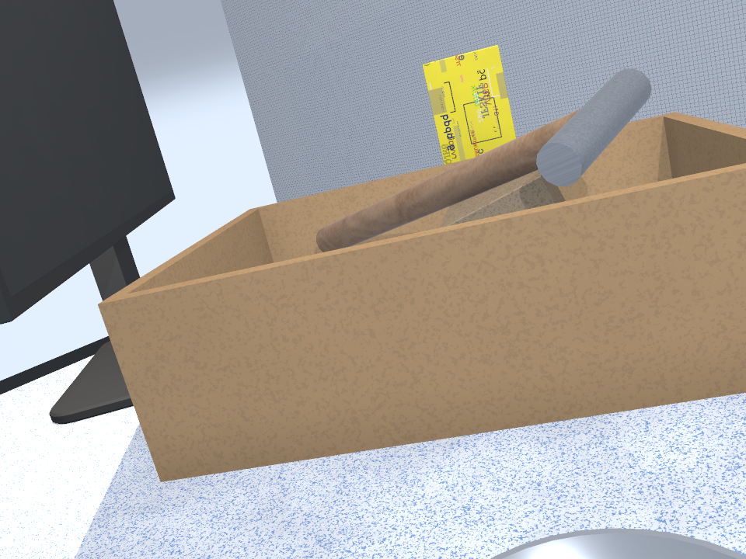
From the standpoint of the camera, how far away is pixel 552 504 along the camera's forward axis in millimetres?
335

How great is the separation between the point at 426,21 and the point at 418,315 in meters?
4.422

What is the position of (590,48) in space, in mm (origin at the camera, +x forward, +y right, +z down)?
(3903, 1167, -1242)

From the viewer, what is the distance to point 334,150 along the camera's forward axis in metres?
5.393

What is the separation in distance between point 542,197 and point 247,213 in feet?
1.042

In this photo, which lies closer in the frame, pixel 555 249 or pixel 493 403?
pixel 555 249

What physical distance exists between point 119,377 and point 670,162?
52.6 cm

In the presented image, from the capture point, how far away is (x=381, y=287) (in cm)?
40.0

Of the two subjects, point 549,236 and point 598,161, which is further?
point 598,161

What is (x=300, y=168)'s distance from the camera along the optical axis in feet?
18.712

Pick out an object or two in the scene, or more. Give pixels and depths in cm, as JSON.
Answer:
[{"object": "hammer", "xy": [506, 163], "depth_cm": 47.5}]

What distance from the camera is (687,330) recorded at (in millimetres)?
384

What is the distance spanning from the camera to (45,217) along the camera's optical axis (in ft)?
1.581

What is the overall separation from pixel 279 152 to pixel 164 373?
550.3 centimetres

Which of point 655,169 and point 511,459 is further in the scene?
point 655,169

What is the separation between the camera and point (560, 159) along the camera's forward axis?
399mm

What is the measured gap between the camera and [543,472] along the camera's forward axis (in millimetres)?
362

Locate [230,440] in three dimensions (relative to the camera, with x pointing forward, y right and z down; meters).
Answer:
(0.441, -0.087, 0.098)
